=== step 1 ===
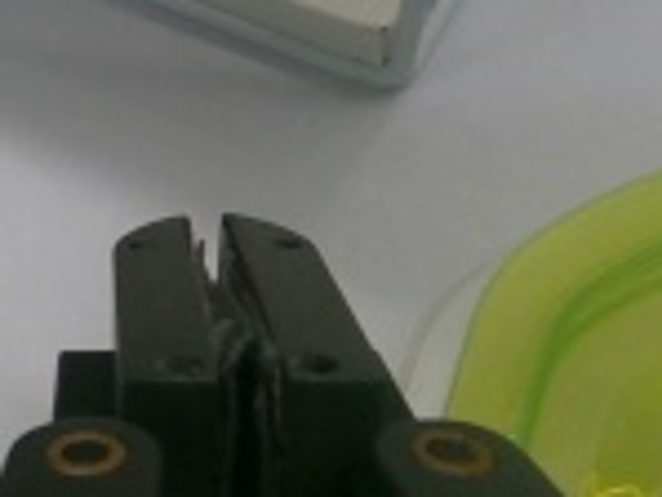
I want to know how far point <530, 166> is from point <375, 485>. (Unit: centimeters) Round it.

11

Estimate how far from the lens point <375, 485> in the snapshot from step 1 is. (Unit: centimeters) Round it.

7

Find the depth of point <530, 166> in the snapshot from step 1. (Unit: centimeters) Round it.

18

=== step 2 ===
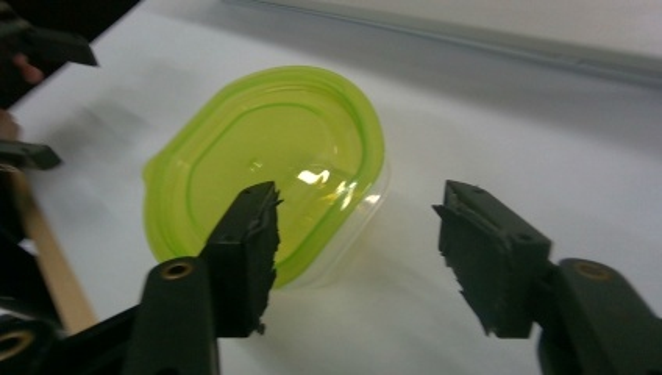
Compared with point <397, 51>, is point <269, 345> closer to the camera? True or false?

true

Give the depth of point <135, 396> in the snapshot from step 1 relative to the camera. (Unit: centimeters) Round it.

8

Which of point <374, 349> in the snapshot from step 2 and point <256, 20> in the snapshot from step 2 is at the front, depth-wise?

point <374, 349> in the snapshot from step 2

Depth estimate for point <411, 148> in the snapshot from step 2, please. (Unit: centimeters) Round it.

19

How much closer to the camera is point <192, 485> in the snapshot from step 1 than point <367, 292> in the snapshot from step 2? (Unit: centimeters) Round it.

8

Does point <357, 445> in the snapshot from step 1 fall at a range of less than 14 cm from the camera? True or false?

true

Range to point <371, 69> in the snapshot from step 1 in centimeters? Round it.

18

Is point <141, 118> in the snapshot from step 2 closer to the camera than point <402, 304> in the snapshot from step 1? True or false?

false

